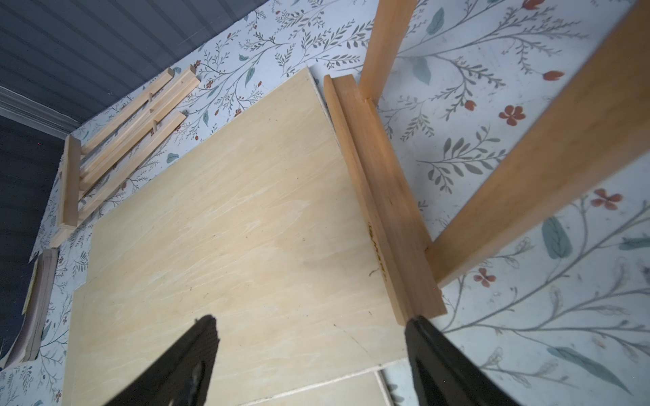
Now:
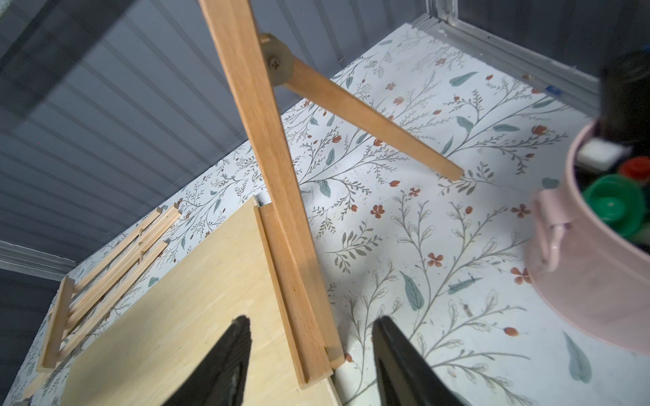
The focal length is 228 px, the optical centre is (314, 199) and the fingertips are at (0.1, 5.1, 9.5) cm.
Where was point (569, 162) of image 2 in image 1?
out of view
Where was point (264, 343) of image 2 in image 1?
[325, 254]
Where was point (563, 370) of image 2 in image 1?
out of view
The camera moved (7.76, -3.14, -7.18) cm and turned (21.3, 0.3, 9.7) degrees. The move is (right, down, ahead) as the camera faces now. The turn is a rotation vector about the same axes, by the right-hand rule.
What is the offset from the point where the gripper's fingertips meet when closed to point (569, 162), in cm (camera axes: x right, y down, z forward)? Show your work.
In image 1: out of view, so can't triangulate
Estimated depth ≈ 10.8 cm
Right of the camera ≈ 12.1 cm
Down from the camera ≈ -1.6 cm
Offset = (right, down, depth) - fingertips = (12.1, -1.6, 10.8) - (0.1, 5.1, 9.5) = (12.0, -6.7, 1.3) cm
If I closed now, would that point be between the fingertips? no
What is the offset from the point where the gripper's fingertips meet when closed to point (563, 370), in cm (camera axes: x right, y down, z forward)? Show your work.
In image 1: out of view, so can't triangulate
Estimated depth ≈ 15.0 cm
Right of the camera ≈ 16.4 cm
Down from the camera ≈ 10.6 cm
Offset = (right, down, depth) - fingertips = (16.4, 10.6, 15.0) - (0.1, 5.1, 9.5) = (16.3, 5.5, 5.5) cm
If I closed now, would that point be between the fingertips? no
